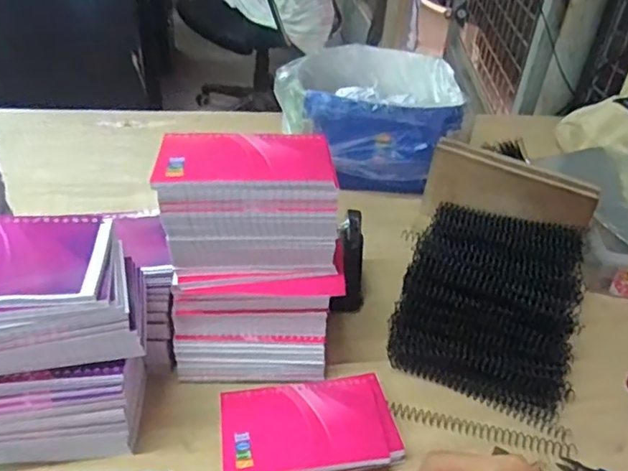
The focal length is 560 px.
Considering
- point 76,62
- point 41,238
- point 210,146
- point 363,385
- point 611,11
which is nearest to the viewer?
point 41,238

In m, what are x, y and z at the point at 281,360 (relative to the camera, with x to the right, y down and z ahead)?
(-0.029, 0.114, 0.517)

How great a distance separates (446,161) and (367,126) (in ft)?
0.362

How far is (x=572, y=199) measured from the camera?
638mm

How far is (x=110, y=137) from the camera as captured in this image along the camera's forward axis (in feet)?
2.803

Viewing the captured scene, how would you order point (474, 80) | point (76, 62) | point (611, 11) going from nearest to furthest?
point (611, 11) < point (474, 80) < point (76, 62)

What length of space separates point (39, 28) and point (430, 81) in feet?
6.437

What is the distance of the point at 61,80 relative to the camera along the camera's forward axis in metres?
2.379

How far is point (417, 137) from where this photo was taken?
709mm

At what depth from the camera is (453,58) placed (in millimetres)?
2034

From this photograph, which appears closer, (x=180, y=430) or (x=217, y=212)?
(x=217, y=212)

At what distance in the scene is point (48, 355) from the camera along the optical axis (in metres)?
0.386

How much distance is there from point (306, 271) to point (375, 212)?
0.301 meters

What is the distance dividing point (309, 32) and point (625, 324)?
241.5 centimetres

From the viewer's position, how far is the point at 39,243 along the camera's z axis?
0.389 m

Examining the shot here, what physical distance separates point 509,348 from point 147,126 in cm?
65.9

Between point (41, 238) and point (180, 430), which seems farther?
point (180, 430)

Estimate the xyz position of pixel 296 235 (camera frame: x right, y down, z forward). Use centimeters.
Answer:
(-1.3, 0.0, 44.7)

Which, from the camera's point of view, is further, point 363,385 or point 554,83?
point 554,83

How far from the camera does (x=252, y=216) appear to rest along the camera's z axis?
43.0 cm

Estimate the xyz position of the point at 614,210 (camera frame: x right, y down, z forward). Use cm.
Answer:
(53.1, -4.4, 96.2)

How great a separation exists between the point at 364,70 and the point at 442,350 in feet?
1.672

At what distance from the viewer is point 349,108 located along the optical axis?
0.699 meters
